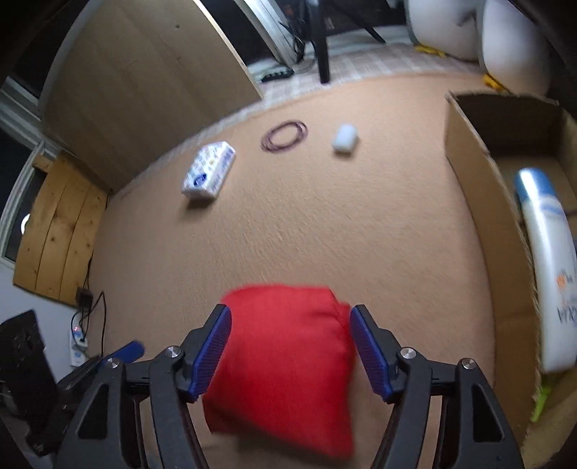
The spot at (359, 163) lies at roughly 190 mm from the camera.
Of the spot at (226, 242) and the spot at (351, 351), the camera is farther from the spot at (226, 242).
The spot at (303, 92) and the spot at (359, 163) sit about 182 mm from each other.
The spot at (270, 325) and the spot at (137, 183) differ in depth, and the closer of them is the spot at (270, 325).
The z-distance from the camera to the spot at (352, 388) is 132 mm.
